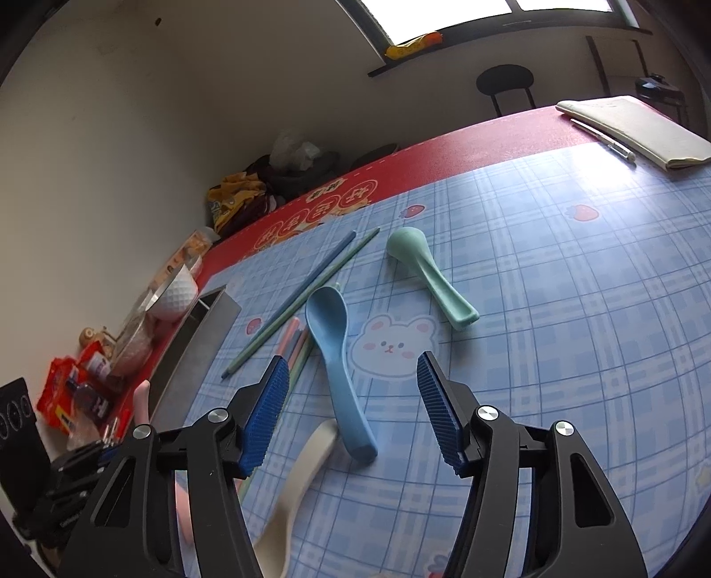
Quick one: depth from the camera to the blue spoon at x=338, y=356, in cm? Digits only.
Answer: 18.1
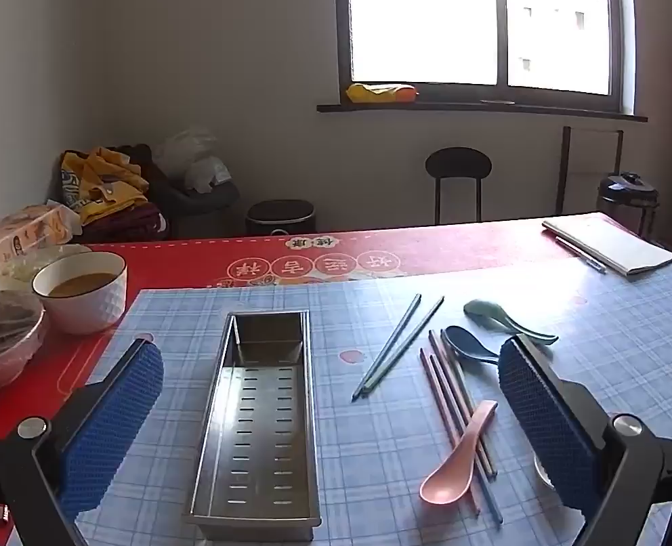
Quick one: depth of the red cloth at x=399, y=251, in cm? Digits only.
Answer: 73.9
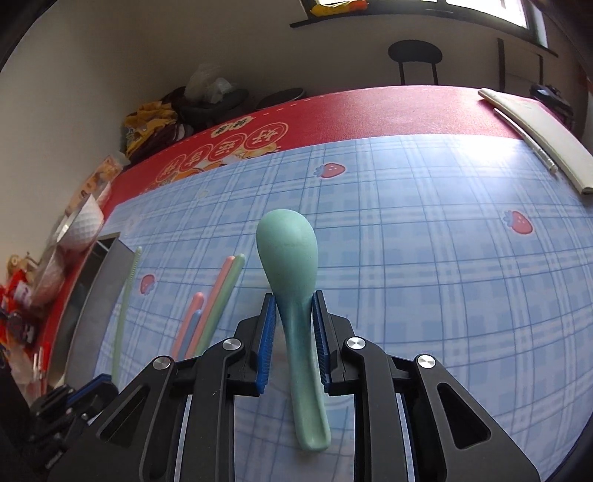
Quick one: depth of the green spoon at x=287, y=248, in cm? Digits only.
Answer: 12.2
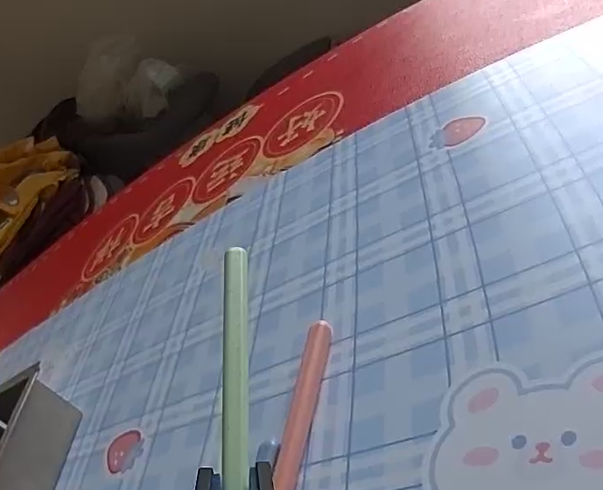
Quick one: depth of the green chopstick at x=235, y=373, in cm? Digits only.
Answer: 12.9
